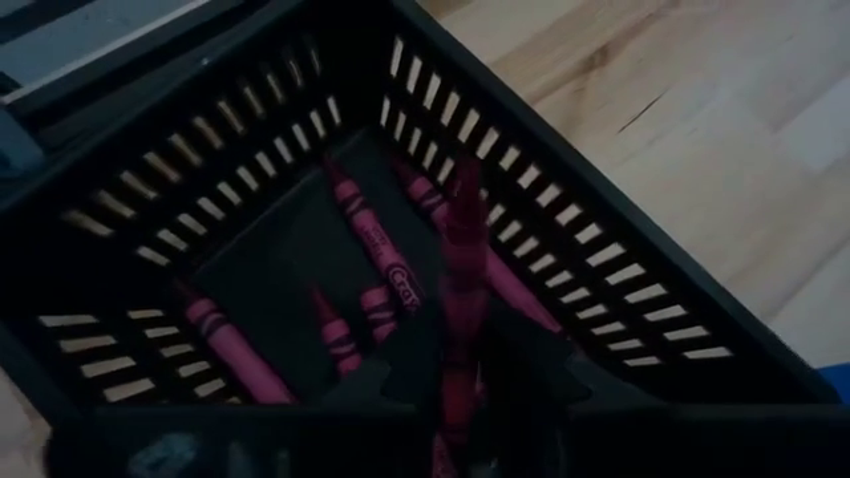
(1) From the camera's view, which side of the gripper, left or right, is the same side the magenta crayon seen at <255, 373> is on?
Solution: left
(2) If a gradient fades the image to black at its bottom edge, which of the pink crayon seen at <376, 300> or the magenta crayon seen at <255, 373> would be dimmed more?
Solution: the magenta crayon
